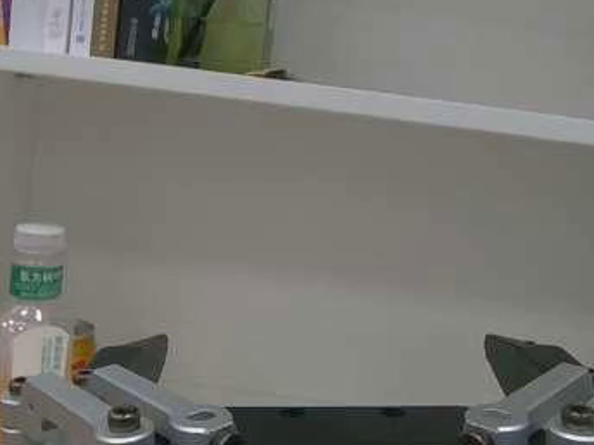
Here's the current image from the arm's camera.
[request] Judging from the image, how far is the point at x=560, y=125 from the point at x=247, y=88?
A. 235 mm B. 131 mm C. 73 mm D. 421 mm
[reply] A
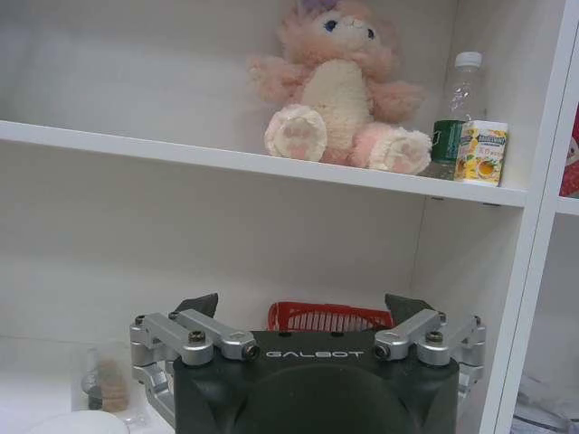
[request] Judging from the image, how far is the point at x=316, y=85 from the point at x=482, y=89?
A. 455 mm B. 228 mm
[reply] B
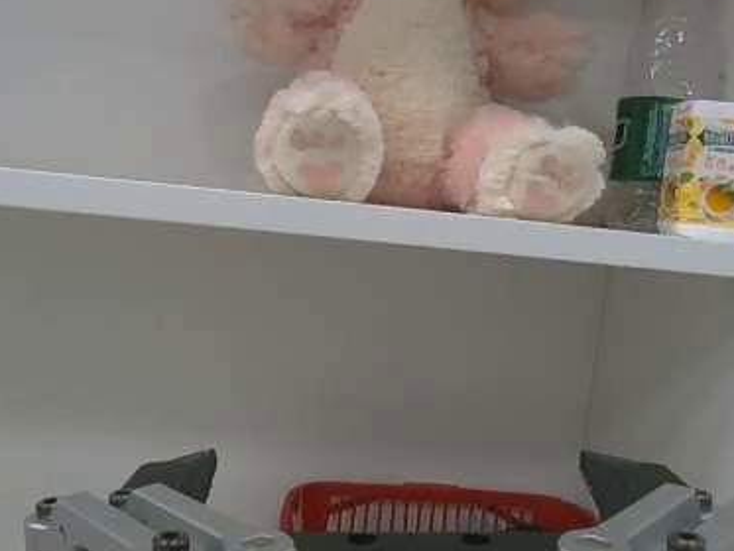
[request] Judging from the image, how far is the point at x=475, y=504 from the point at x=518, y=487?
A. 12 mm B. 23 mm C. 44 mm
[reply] C
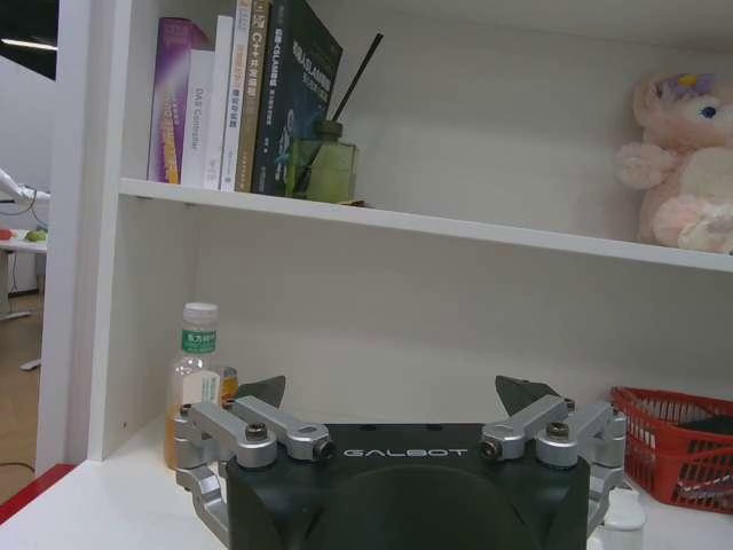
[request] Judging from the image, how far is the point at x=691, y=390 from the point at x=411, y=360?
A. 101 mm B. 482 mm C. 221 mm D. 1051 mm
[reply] B
